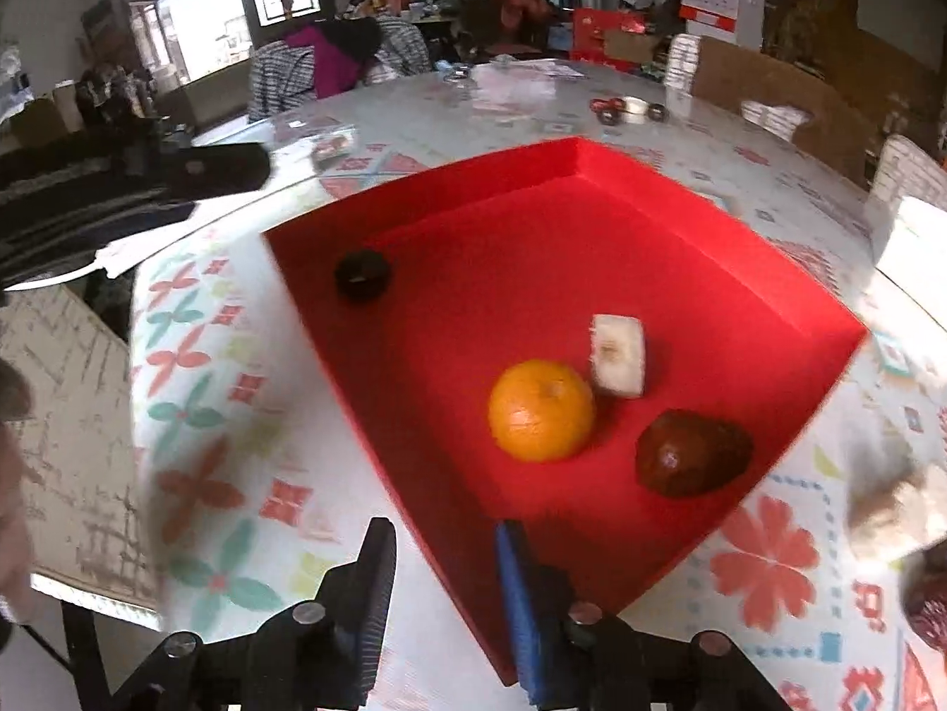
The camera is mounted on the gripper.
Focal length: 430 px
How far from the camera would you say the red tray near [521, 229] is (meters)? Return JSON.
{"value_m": 0.238}
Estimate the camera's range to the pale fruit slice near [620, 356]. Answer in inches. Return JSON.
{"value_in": 6.0}
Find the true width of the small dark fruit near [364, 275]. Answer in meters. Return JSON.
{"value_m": 0.029}
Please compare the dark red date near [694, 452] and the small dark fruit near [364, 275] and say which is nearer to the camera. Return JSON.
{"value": "dark red date"}
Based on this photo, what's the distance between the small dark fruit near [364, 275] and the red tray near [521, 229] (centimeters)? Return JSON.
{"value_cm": 10.2}
